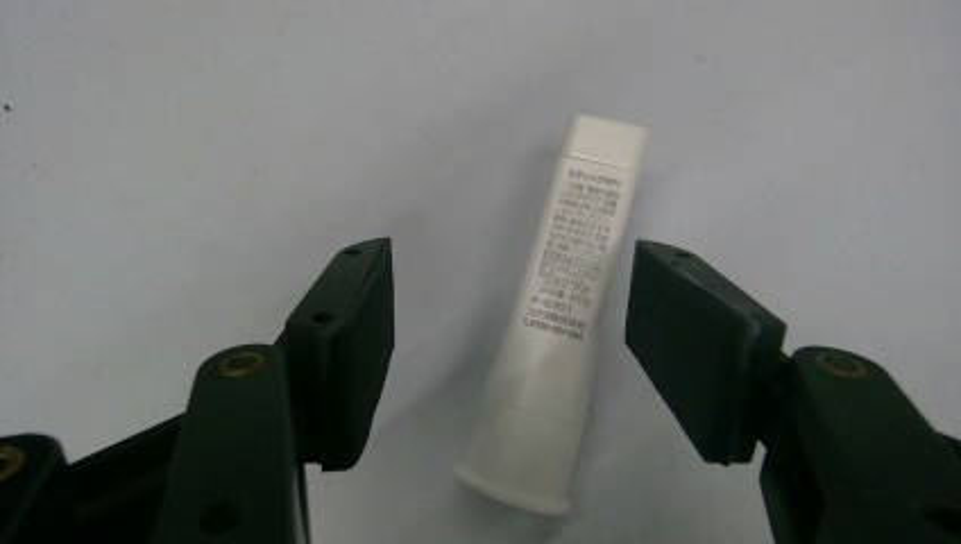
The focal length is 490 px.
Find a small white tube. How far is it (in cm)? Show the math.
Position in the image: (515, 465)
Opposite edges: (509, 501), (590, 118)
Span in the image = sqrt((590 - 509)^2 + (501 - 118)^2) = 391 px
Real span ≈ 8.9 cm
Distance = focal length * real span / span in the image = 490 * 8.9 / 391 = 11.2 cm
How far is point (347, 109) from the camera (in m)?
0.146
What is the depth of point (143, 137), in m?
0.153
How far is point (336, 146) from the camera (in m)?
0.144
